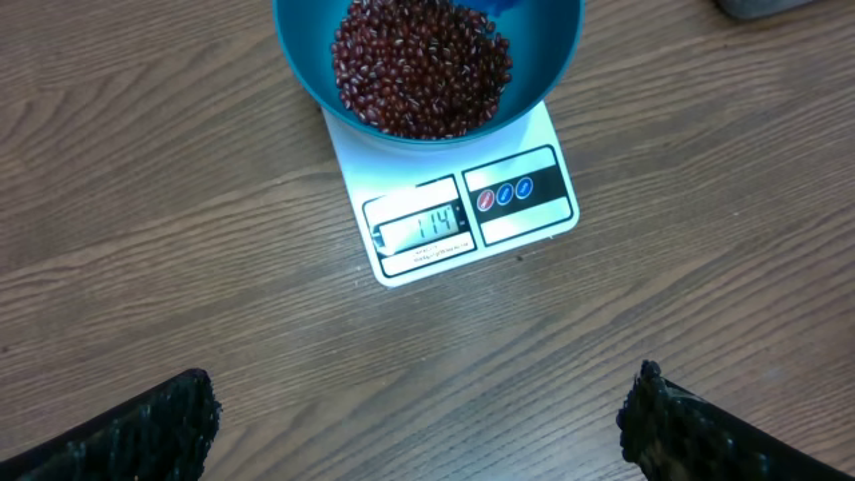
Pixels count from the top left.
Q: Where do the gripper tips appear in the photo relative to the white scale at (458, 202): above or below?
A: Below.
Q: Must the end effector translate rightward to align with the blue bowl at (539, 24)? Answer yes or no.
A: Yes.
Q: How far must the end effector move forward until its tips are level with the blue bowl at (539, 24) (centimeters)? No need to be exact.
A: 23 cm.
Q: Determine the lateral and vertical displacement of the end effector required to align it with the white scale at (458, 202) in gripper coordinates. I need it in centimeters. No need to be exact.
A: Right 2 cm and down 4 cm.
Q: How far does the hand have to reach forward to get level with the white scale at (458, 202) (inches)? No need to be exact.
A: 8 in.
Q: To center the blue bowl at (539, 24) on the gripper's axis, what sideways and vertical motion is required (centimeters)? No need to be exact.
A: Right 7 cm and up 8 cm.
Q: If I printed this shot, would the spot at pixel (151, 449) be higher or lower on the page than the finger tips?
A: Lower.
